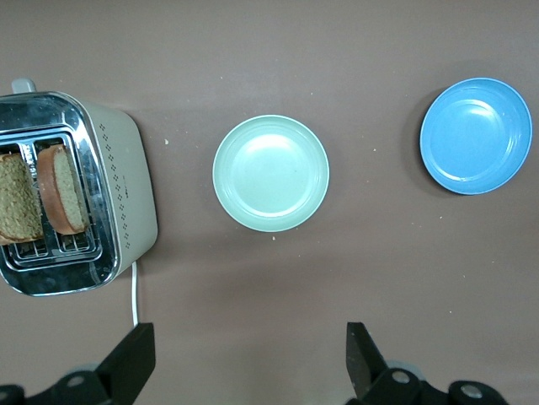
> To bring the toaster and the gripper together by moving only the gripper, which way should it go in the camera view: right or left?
left
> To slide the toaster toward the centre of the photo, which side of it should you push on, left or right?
left
